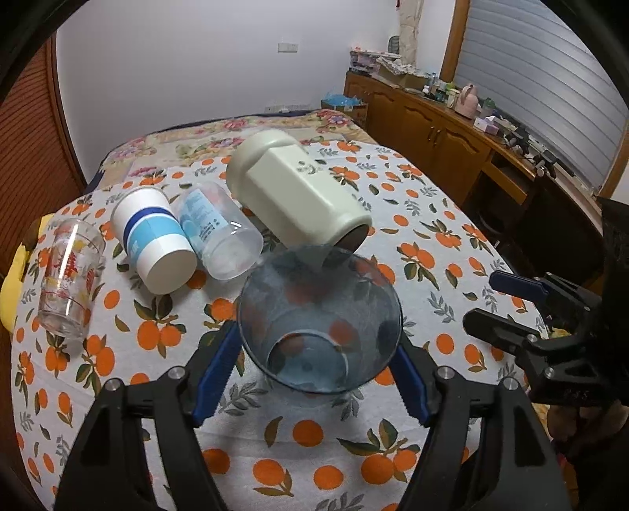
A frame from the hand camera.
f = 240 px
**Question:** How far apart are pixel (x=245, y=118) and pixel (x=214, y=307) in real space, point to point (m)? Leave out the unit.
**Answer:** 1.327

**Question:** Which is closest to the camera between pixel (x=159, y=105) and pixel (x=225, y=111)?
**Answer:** pixel (x=159, y=105)

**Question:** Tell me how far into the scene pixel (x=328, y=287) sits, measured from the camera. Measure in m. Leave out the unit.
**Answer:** 0.124

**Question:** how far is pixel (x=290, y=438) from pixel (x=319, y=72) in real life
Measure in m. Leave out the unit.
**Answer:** 2.388

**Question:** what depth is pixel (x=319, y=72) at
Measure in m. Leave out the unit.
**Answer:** 1.683

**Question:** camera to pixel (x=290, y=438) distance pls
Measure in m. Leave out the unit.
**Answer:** 0.133

